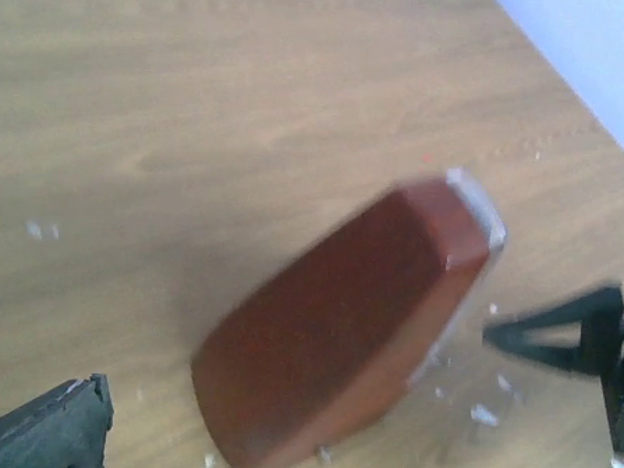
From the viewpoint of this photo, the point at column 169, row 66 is 460 millimetres away.
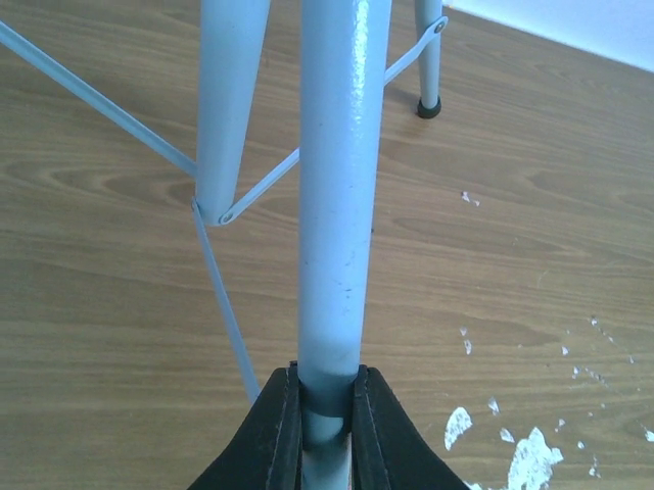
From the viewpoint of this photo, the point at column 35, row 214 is 220 millimetres away.
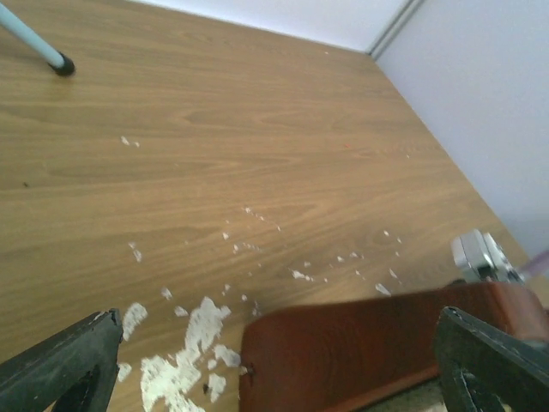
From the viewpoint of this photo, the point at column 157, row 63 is 420 millimetres away.
